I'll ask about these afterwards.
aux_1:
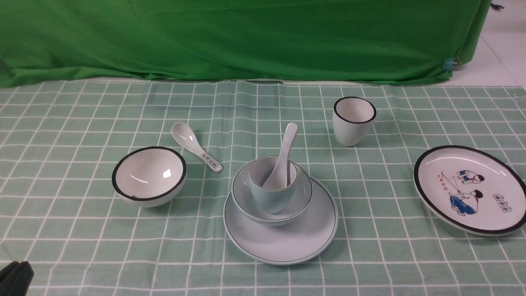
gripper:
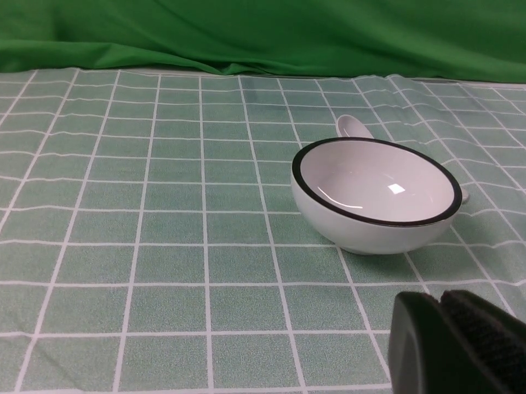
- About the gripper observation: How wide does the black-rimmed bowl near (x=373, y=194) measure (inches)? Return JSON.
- {"result_in": 4.4}
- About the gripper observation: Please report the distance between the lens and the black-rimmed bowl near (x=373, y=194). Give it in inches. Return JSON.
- {"result_in": 14.9}
